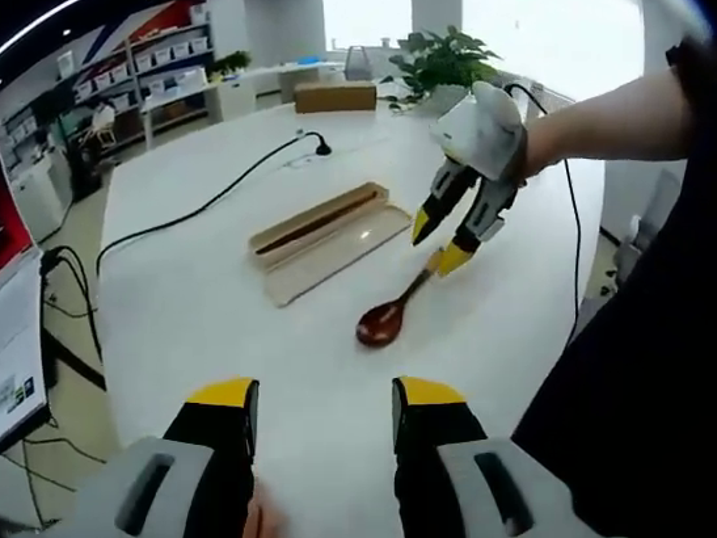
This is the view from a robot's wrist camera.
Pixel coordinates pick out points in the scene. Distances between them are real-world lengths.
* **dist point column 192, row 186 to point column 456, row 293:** 56 cm.
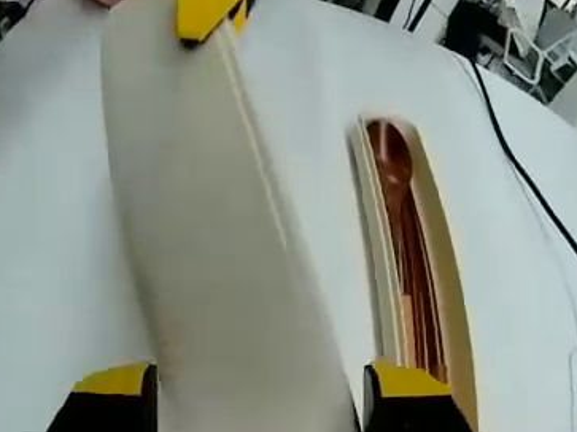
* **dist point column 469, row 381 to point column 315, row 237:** 13 cm.
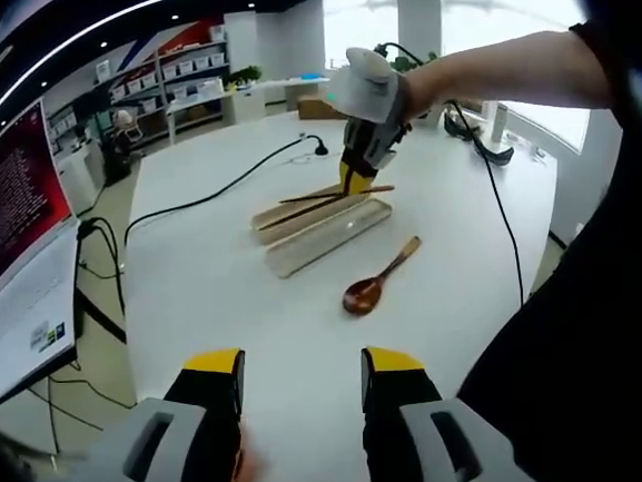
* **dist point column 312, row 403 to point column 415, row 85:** 35 cm.
